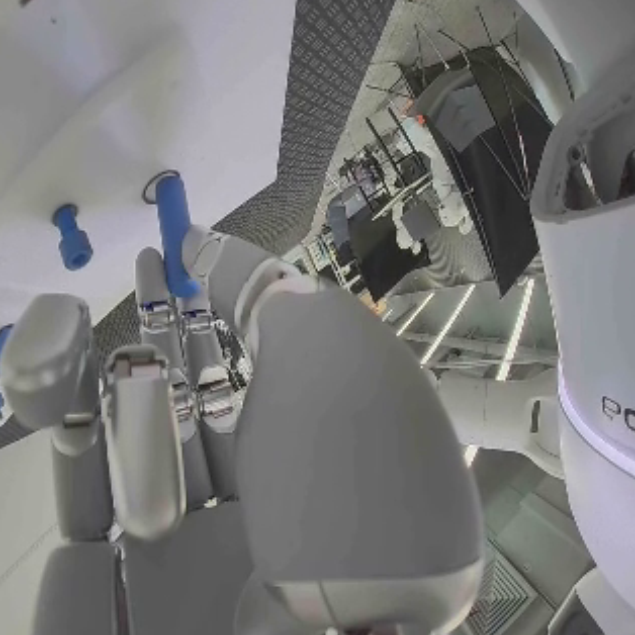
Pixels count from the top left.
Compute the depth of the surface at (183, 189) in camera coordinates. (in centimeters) 11.8 cm
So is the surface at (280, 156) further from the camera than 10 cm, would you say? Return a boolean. True
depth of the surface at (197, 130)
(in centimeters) 11.2 cm
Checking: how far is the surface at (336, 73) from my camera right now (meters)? 0.158 m
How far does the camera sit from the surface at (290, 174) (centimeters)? 25.9 cm
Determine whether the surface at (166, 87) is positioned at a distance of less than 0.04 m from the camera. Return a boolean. False
